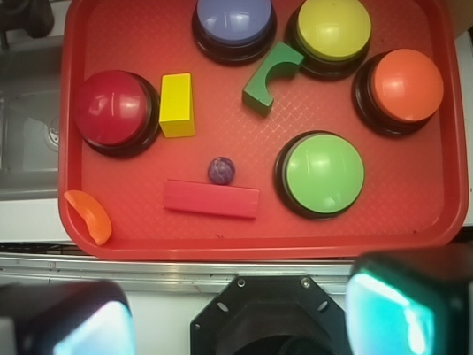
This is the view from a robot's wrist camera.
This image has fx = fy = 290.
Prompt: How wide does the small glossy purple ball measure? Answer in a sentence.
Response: I'd say 24 mm.

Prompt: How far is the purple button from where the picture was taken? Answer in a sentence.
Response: The purple button sits about 266 mm away.

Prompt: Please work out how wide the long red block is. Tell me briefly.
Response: Something like 28 mm.

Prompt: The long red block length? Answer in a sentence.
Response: It measures roughly 90 mm.

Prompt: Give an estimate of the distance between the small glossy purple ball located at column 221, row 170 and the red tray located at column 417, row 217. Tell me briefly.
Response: approx 206 mm

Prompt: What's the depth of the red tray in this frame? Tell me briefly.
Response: Roughly 293 mm.

